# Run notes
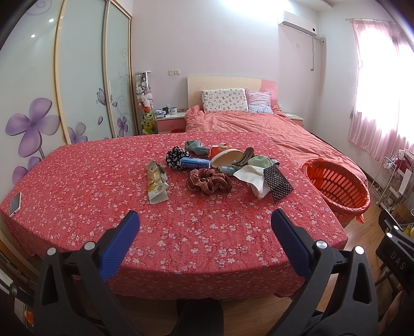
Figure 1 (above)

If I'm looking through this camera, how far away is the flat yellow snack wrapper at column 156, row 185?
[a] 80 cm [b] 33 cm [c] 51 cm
[b]
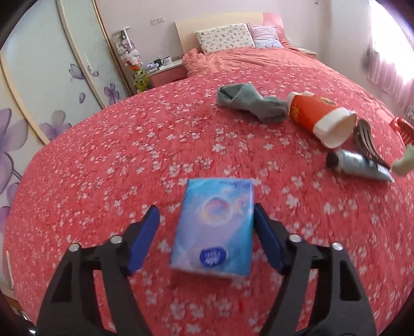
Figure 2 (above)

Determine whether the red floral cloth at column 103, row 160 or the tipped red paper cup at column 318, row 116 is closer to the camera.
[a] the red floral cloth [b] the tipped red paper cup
[b]
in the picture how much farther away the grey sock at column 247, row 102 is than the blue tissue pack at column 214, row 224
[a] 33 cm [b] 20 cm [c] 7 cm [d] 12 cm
[c]
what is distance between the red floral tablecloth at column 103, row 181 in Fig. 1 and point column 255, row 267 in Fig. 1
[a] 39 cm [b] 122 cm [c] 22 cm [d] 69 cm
[a]
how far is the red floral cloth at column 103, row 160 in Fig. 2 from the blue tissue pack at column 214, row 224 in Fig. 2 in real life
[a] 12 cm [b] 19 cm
[b]
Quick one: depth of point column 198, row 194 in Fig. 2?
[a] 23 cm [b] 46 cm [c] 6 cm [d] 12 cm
[d]
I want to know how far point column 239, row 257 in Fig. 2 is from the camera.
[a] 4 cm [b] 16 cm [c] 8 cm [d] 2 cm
[c]
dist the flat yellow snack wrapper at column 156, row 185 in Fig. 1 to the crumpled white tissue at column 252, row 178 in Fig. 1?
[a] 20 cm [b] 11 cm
[a]
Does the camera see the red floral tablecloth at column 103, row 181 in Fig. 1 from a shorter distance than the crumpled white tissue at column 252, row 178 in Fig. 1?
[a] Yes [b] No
[b]
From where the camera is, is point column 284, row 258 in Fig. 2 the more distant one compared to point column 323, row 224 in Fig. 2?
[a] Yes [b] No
[b]
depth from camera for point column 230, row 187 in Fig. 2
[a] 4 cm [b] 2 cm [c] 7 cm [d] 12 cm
[d]
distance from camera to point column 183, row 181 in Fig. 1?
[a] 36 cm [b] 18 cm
[a]
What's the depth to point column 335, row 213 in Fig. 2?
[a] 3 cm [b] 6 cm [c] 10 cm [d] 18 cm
[c]
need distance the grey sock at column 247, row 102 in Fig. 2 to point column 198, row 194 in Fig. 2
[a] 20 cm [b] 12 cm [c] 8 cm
[b]
